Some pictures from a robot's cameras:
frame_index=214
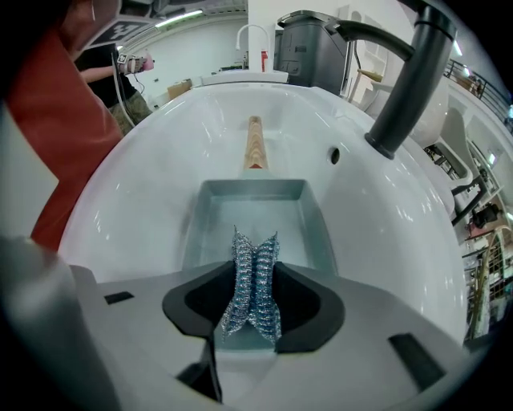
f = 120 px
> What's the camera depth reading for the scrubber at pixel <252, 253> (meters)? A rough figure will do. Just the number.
0.10
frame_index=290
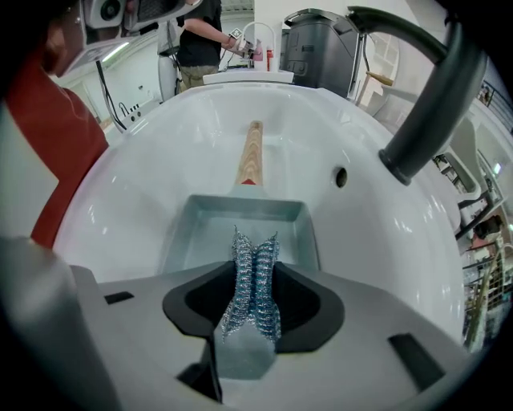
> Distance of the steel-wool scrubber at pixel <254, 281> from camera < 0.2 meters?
yep
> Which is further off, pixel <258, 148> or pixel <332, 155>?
pixel <258, 148>
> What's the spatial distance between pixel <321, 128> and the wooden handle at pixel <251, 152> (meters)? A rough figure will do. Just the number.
0.11
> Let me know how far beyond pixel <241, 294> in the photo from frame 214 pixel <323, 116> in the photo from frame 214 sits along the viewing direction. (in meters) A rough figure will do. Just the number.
0.06
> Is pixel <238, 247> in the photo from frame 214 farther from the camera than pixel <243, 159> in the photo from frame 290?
nope
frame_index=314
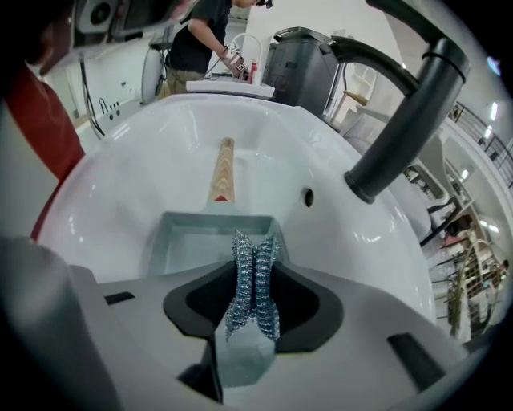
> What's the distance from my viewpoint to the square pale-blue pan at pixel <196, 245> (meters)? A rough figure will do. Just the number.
0.16
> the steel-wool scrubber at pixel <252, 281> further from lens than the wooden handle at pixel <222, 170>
nope
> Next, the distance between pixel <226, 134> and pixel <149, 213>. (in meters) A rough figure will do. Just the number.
0.23
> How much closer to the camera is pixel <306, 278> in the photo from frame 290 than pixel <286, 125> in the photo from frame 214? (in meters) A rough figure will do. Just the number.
0.19
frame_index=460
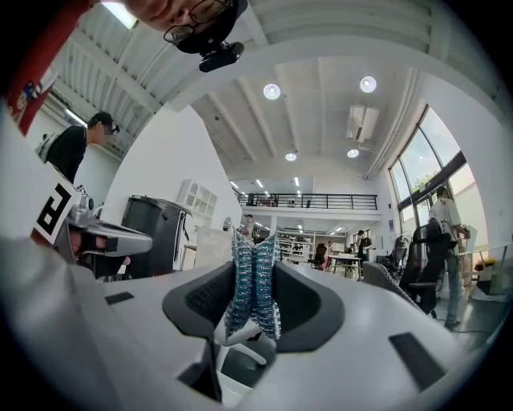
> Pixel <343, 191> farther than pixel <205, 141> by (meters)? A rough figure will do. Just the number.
1.63
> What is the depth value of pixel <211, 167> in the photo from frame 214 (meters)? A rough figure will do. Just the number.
0.23
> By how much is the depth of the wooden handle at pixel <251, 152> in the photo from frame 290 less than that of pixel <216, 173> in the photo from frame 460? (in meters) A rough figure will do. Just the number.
3.10
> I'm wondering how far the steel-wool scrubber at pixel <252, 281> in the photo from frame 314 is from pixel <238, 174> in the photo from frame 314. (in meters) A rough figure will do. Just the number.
0.21
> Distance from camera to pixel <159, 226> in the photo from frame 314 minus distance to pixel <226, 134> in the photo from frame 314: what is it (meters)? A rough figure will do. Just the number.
-0.12
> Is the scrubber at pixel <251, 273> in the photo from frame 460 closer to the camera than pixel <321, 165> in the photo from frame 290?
yep
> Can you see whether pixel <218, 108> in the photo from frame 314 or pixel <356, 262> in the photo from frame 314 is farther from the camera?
pixel <218, 108> in the photo from frame 314
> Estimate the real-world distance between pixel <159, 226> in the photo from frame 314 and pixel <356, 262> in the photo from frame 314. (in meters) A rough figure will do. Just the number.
0.22
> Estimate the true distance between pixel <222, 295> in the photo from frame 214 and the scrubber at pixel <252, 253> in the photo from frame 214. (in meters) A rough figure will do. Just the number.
0.04
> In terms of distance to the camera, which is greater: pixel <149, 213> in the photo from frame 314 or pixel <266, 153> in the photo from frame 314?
pixel <266, 153> in the photo from frame 314
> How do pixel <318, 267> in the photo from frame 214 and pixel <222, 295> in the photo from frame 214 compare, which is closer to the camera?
pixel <222, 295> in the photo from frame 214
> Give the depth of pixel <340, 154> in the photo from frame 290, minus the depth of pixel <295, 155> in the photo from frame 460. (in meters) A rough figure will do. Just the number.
-4.63
